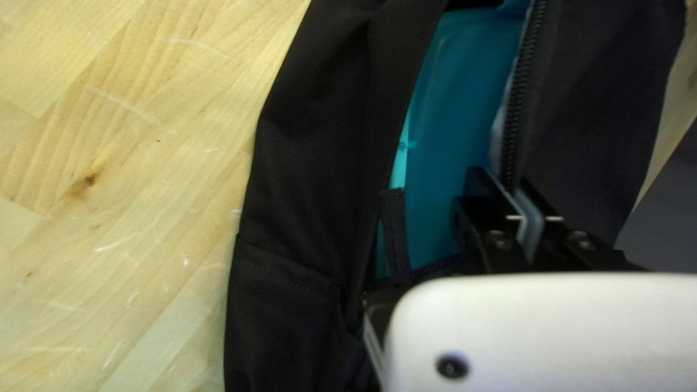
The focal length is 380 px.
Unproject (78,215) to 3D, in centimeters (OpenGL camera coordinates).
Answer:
(-13.9, -1.3, -20.1)

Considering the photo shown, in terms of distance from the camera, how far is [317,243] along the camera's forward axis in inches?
9.43

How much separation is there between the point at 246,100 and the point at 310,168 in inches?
2.20

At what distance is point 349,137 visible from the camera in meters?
0.228

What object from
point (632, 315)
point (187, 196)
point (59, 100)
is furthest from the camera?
point (187, 196)

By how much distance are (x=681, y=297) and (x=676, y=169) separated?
2.821 ft

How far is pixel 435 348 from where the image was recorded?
2.66 inches

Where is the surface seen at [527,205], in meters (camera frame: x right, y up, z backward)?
(0.061, -0.005, -0.126)

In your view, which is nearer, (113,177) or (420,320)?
(420,320)

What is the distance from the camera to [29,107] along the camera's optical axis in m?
0.177

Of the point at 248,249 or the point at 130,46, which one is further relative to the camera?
the point at 248,249

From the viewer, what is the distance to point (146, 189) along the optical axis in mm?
214

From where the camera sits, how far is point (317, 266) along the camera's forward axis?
241 mm

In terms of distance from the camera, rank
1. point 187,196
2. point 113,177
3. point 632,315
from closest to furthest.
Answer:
point 632,315, point 113,177, point 187,196

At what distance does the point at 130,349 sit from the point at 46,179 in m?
0.116

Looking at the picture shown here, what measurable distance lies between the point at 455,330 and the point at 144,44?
200 mm

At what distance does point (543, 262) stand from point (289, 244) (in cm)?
15.8

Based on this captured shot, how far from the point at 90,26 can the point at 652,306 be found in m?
0.231

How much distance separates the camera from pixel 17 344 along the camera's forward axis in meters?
0.204

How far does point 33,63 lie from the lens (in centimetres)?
17.3

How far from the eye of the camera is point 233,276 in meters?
0.250

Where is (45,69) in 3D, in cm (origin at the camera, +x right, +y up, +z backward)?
(-13.7, 5.6, -17.6)
